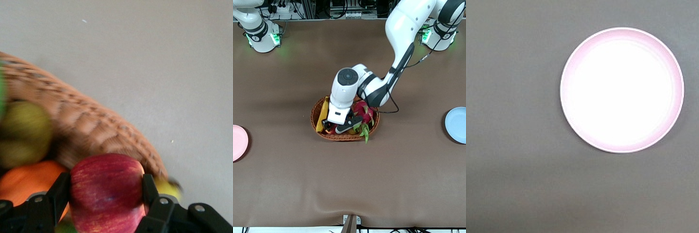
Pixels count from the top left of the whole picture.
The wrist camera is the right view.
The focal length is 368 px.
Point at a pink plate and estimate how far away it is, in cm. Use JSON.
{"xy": [623, 89], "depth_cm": 59.3}
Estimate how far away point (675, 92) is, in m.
0.58
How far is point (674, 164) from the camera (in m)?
0.62
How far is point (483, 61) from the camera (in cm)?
60.0
